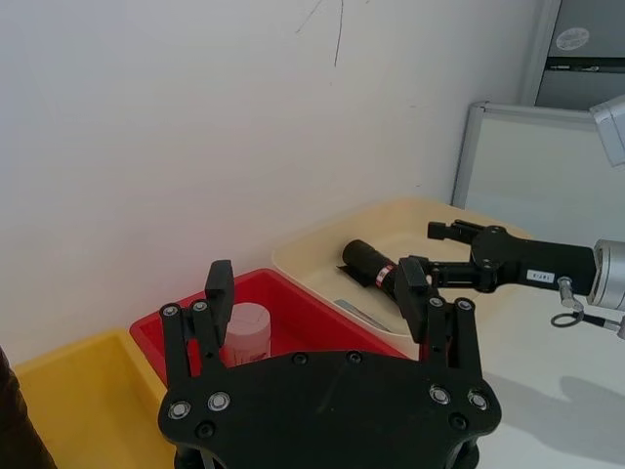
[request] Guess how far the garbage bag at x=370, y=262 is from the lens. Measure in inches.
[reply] 24.7 inches.
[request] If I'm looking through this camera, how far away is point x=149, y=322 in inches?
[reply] 17.2 inches.
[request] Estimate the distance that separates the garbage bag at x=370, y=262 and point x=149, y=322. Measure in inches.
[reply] 13.6 inches.
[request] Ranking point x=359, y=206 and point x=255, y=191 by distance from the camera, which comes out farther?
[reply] Point x=359, y=206.
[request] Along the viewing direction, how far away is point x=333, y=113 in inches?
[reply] 23.3 inches.
